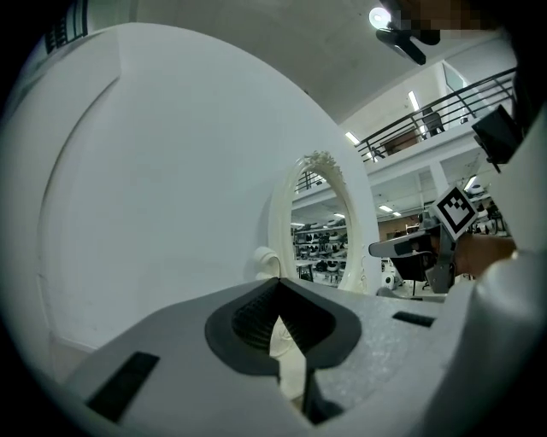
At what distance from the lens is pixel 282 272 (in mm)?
318

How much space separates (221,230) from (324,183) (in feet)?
1.670

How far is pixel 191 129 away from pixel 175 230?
33.3 cm

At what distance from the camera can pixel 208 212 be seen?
332mm

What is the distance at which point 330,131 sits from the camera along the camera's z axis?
33.77 inches

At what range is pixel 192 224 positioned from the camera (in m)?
0.304

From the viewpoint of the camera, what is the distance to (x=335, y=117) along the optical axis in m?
3.846

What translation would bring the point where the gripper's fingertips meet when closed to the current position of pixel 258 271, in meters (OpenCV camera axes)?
(-0.050, 0.088, 0.203)

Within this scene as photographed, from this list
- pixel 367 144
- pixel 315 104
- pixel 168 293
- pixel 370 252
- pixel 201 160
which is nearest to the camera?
pixel 370 252

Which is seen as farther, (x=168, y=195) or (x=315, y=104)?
(x=315, y=104)

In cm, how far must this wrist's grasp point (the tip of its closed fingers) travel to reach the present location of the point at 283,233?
23.3

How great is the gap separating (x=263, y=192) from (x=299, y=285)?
37.2 cm

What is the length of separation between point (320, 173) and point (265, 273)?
49.6 cm

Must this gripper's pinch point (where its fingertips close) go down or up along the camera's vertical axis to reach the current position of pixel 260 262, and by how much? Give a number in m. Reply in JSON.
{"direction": "down", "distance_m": 0.060}

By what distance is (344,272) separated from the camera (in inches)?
22.63

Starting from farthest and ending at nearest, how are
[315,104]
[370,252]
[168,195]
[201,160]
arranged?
[315,104] > [201,160] > [168,195] > [370,252]

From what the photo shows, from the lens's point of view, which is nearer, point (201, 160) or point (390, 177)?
point (201, 160)

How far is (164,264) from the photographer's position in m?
0.248

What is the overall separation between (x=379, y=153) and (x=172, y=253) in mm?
4733

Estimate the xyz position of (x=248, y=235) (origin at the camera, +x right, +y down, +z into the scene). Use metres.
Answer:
(-0.081, 0.056, 0.380)

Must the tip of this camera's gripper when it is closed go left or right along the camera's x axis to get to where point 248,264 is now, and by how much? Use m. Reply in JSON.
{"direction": "left", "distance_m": 0.087}

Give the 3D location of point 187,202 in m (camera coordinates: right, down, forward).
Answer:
(-0.234, -0.038, 0.305)

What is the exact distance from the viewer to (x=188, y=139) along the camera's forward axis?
32.7 centimetres

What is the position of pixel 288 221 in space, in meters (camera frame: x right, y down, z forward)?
(0.038, 0.013, 0.362)

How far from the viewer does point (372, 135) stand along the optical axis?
3.078 m

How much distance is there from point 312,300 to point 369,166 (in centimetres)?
397.2

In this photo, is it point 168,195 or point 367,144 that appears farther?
point 367,144
